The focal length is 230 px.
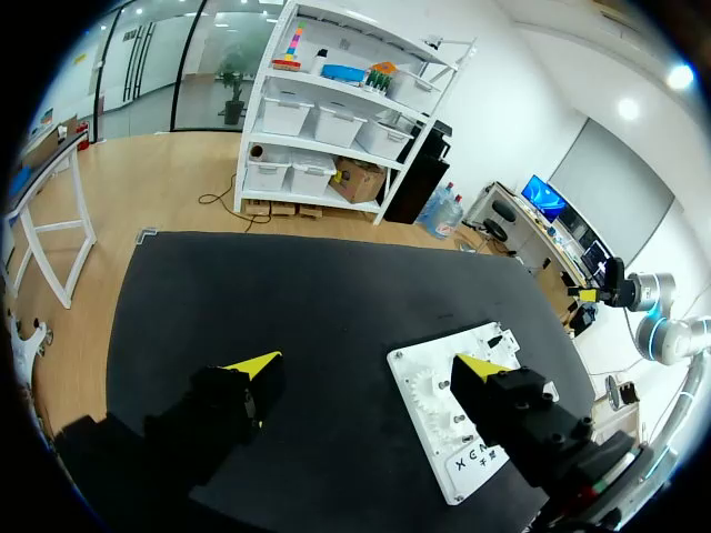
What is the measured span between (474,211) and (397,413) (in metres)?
2.910

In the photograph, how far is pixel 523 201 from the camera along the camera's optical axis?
8.299ft

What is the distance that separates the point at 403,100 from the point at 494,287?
1276 mm

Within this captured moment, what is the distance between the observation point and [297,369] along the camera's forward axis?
0.241 meters

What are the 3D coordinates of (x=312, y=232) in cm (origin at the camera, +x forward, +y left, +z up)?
(150.5, 35.4, 25.7)

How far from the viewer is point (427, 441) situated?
0.227 m

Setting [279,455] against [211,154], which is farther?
[211,154]

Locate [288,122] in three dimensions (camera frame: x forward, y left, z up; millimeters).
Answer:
(1075, 441, 841)

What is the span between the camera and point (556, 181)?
2362 mm

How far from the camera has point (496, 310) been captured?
498 millimetres

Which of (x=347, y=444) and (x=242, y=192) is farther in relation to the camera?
(x=242, y=192)

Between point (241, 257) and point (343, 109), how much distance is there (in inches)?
54.48

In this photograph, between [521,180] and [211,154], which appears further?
[521,180]

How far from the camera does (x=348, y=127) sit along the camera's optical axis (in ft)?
3.903

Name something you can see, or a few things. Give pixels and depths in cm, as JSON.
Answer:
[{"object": "board", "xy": [428, 383], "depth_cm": 28.3}]

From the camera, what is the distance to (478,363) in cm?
9.2

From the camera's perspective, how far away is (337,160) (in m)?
1.544

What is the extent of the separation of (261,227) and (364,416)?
1.364m
